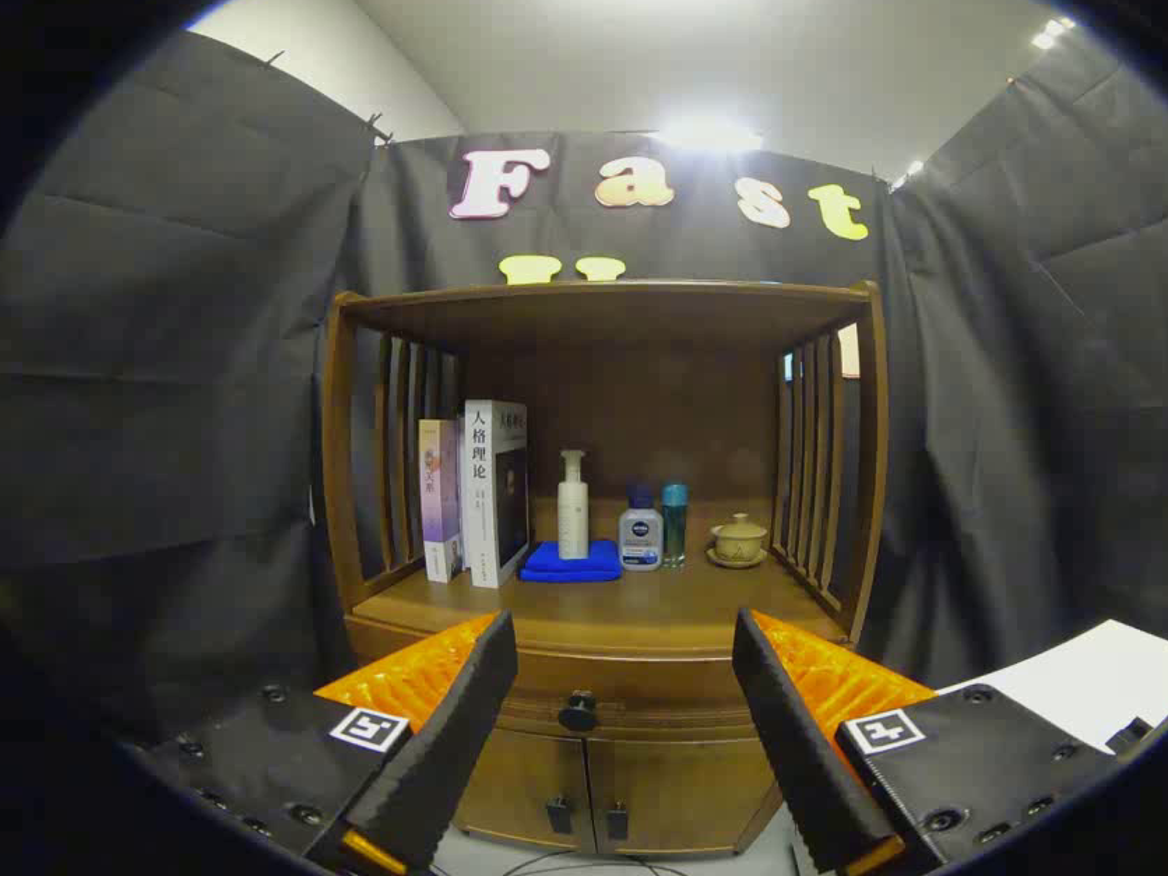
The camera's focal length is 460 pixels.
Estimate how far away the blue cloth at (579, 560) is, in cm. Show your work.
Real size ≈ 12.2 cm
Opposite edges: (525, 562), (617, 560)
Apparent size = √((617 - 525)² + (562 - 560)²) = 92 px
Distance = focal length × real size / apparent size = 460 × 12.2 / 92 = 61.0 cm
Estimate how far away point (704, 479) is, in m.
0.721
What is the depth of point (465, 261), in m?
1.002
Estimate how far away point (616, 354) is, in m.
0.724
